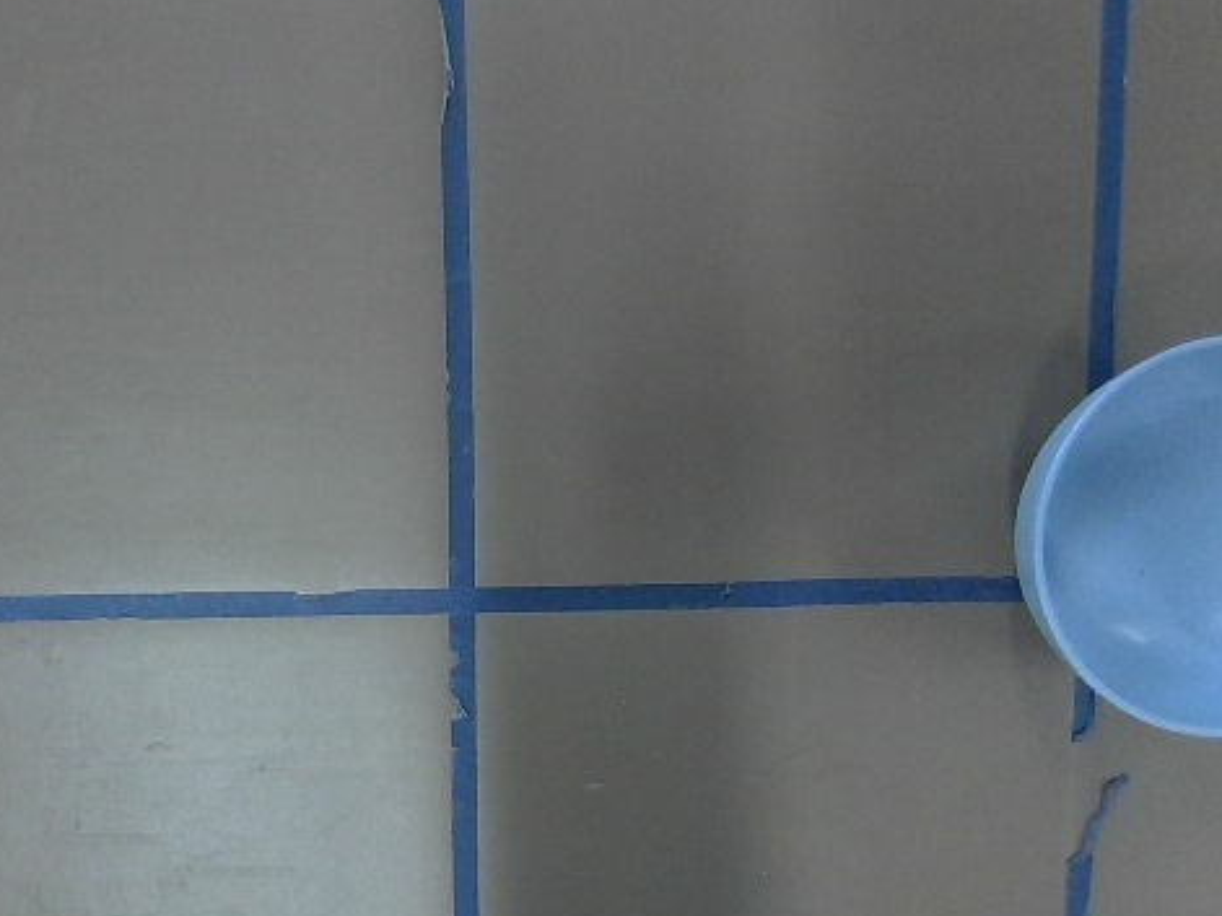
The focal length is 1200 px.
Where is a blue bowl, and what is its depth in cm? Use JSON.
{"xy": [1145, 502], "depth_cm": 45.0}
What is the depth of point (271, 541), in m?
0.462
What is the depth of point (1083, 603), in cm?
45.3
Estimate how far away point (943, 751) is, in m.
0.469
